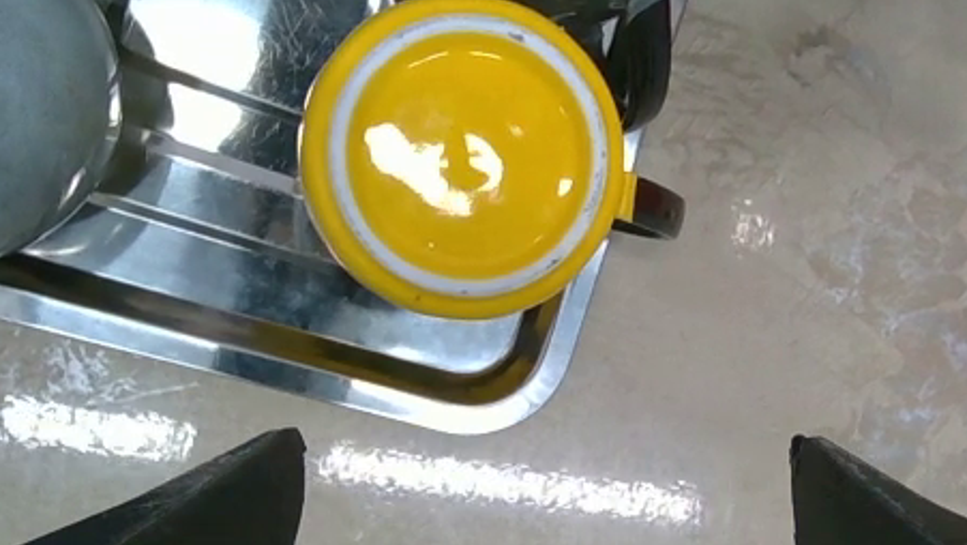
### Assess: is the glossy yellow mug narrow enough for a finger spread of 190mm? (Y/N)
Y

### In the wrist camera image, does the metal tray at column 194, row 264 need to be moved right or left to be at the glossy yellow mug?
right

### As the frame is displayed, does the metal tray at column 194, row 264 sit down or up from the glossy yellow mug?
down

